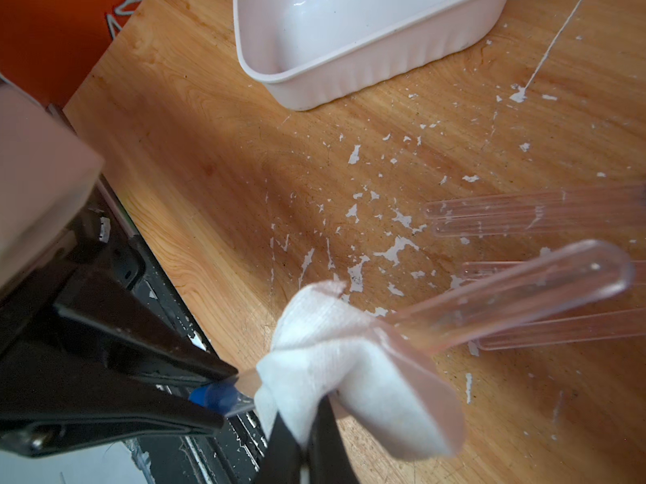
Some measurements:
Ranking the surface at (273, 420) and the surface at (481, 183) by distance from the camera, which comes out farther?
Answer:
The surface at (481, 183).
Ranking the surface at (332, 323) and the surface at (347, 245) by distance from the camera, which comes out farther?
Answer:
The surface at (347, 245).
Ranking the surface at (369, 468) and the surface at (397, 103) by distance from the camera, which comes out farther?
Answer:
The surface at (397, 103).
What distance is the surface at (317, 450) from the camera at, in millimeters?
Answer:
66 mm.
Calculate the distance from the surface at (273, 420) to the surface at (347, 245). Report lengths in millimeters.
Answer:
186 mm.
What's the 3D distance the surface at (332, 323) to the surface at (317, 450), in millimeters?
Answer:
30 mm.
